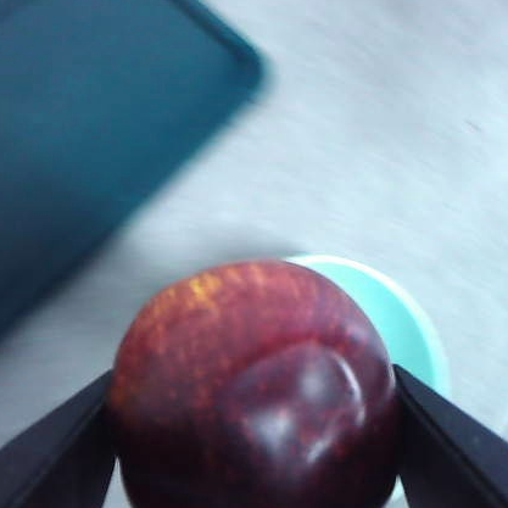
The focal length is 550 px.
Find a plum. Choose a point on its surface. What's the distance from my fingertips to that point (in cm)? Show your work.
Where the fingertips would meet: pixel (261, 383), depth ≈ 12.3 cm
Plum: pixel (254, 402), depth ≈ 9.1 cm
Ahead = object depth - fingertip depth = 9.1 - 12.3 = -3.2 cm
Right of the fingertips ≈ -0.1 cm
Down from the fingertips ≈ -0.5 cm
Total distance = sqrt(ahead^2 + right^2 + down^2) = sqrt((-3.2)^2 + (-0.1)^2 + (-0.5)^2) = 3.2 cm
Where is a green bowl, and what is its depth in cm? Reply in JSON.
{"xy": [411, 323], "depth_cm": 29.0}
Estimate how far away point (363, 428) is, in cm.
9.6
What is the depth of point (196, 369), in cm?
9.3
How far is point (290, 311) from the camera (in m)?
0.100
